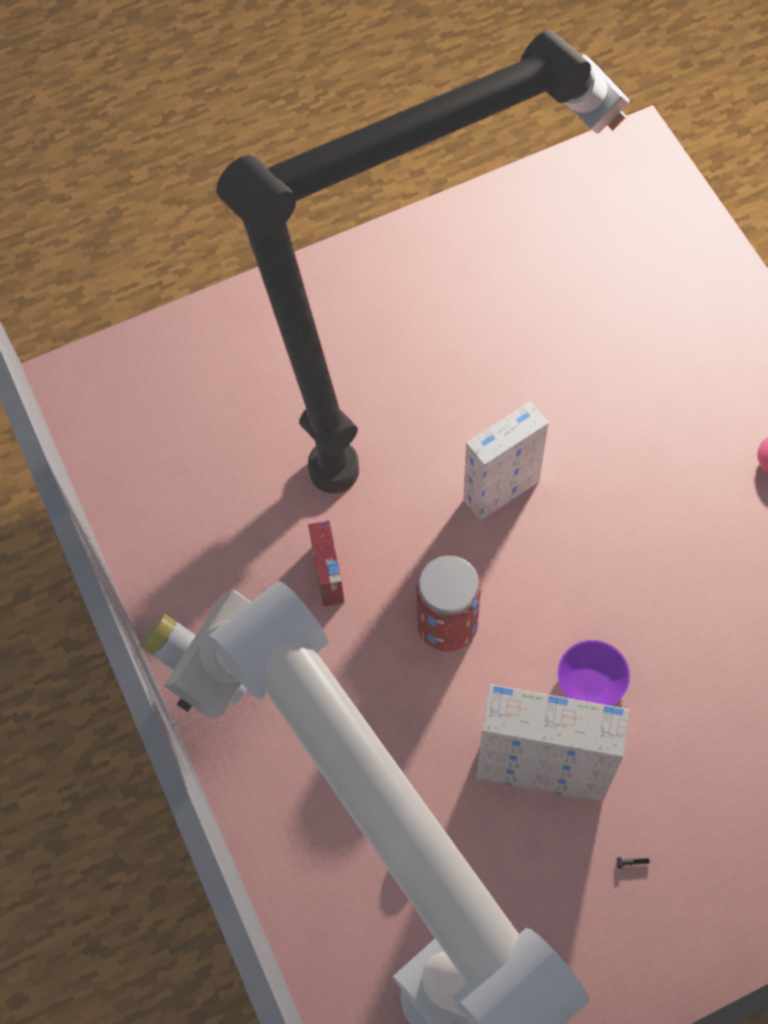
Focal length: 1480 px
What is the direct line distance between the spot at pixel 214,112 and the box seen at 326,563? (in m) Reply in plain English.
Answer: distance from the spot at pixel 214,112 to the box seen at 326,563 is roughly 1.49 metres
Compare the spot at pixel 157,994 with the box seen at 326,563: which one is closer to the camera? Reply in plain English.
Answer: Comparing the spot at pixel 157,994 with the box seen at 326,563, the nearer to the camera is the box seen at 326,563.
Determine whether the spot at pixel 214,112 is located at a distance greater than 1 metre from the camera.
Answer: yes
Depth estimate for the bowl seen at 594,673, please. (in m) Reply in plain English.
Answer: In this image, the depth of the bowl seen at 594,673 is roughly 1.88 metres.
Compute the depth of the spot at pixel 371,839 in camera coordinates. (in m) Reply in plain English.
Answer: The spot at pixel 371,839 has a depth from the camera of 1.25 metres.
